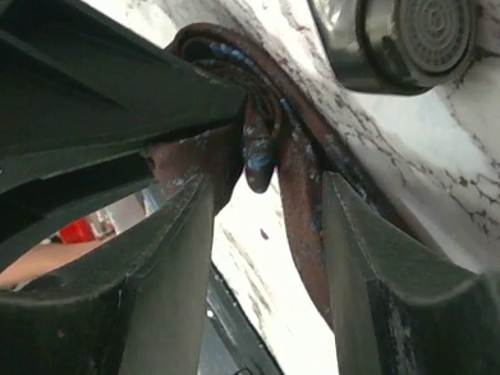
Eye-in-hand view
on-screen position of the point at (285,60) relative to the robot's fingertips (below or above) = above
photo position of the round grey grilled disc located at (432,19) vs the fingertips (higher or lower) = higher
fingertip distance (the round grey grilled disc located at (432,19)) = 77 mm
